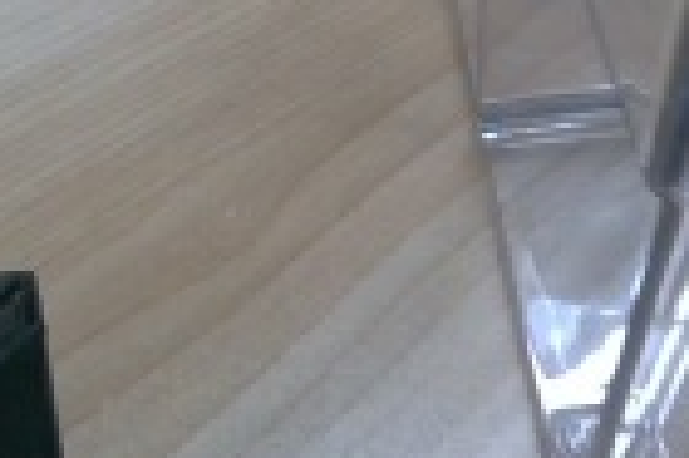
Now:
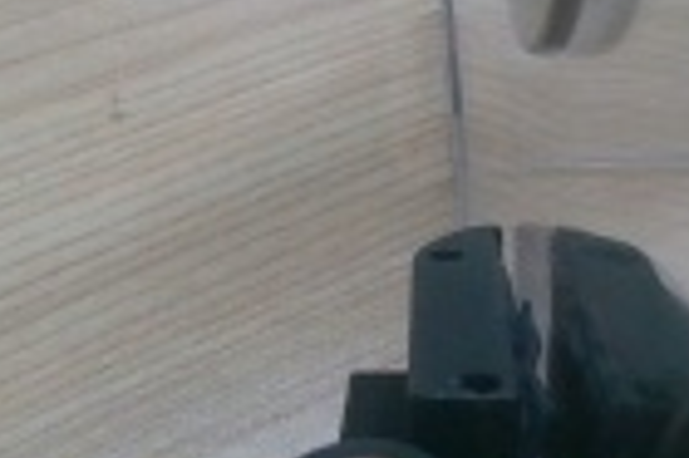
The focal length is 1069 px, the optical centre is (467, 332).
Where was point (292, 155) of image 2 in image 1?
out of view
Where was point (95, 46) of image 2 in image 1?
out of view
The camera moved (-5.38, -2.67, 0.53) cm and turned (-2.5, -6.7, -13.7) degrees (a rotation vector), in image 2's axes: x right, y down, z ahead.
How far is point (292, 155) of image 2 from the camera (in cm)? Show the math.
In image 1: out of view, so can't triangulate
Depth ≈ 18.6 cm
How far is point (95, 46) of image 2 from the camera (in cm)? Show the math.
In image 1: out of view, so can't triangulate
Depth ≈ 19.6 cm
